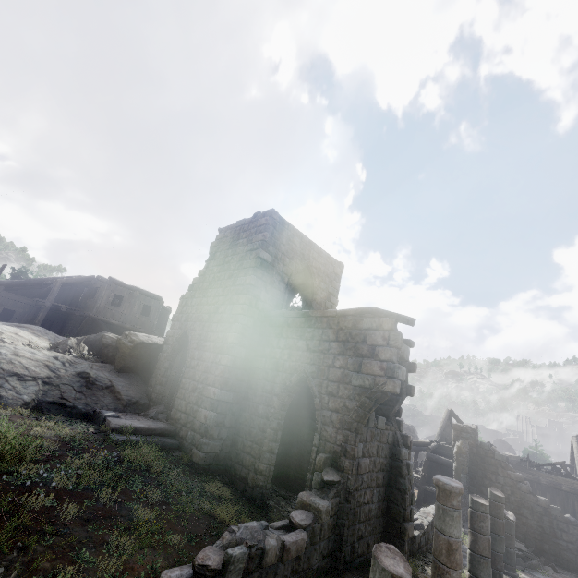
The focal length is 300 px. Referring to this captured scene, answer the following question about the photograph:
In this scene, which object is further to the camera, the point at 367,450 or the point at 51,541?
the point at 367,450

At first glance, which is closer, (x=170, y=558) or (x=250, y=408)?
(x=170, y=558)

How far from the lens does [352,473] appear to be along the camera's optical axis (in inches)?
309

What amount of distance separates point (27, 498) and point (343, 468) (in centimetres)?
682

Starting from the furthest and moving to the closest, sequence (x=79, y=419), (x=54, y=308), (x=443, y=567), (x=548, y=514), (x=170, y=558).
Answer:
1. (x=54, y=308)
2. (x=548, y=514)
3. (x=79, y=419)
4. (x=443, y=567)
5. (x=170, y=558)

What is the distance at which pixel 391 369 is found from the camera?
8006 mm

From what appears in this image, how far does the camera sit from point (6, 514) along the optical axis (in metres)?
5.16

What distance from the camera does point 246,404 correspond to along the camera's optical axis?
11.2 meters

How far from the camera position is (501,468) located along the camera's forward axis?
699 inches

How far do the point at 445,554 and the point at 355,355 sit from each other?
15.2ft

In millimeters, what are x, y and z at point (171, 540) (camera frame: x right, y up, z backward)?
(-2334, -4999, -5921)

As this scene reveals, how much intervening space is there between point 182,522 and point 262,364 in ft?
18.1

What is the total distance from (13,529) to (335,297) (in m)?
13.9

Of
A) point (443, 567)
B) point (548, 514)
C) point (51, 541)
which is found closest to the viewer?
point (51, 541)

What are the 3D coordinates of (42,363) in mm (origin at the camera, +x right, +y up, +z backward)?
(-10057, -3034, -12104)

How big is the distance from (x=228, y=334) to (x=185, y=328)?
12.3 feet

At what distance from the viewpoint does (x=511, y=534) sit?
42.4 feet

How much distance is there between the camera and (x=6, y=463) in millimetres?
6022

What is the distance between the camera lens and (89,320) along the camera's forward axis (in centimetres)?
2140

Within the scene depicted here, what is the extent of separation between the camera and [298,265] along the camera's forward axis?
14262mm

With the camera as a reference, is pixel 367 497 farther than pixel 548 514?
No

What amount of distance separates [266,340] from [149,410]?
21.1ft

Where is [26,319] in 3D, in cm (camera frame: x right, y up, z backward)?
(-1960, -225, -2216)
